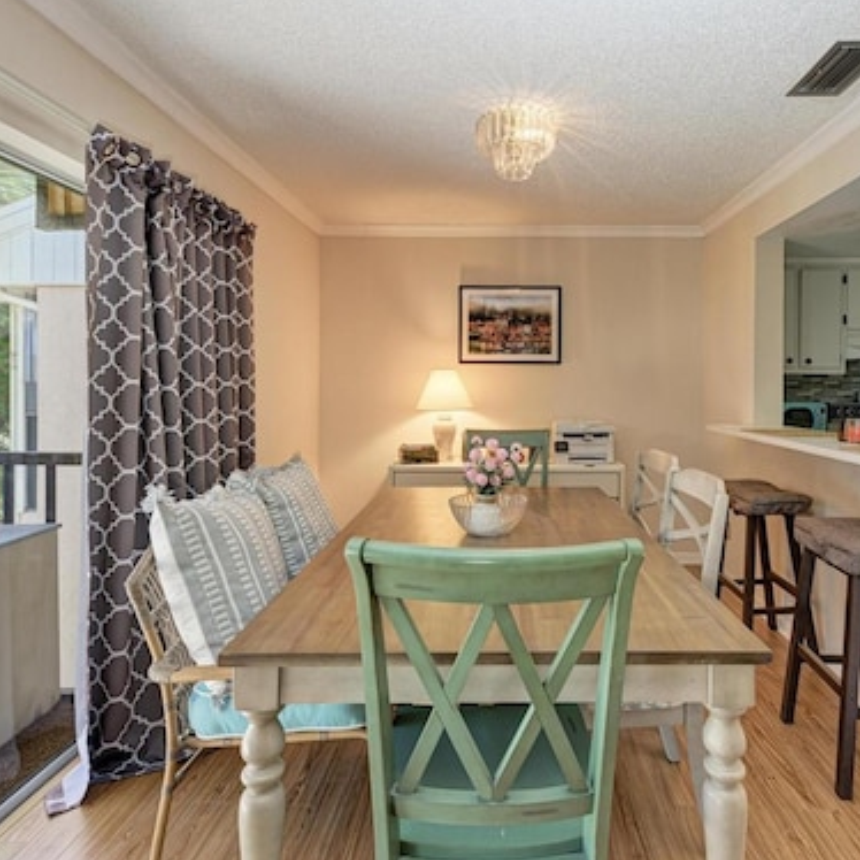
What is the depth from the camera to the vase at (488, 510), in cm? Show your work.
Edges: (449, 508), (528, 504)
Physical span parallel to the image plane ≈ 25.6 cm
Span in pixels = √((528 − 449)² + (508 − 504)²) = 79 px
Focal length ≈ 630 px
Distance from the camera = focal length × physical span ÷ span in pixels = 630 × 25.6 ÷ 79 = 204.2 cm
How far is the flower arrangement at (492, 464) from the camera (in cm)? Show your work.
Edges: (462, 466), (530, 466)
Physical span parallel to the image plane ≈ 21.5 cm
Span in pixels = 530 − 462 = 68 px
Distance from the camera = focal length × physical span ÷ span in pixels = 630 × 21.5 ÷ 68 = 199.2 cm
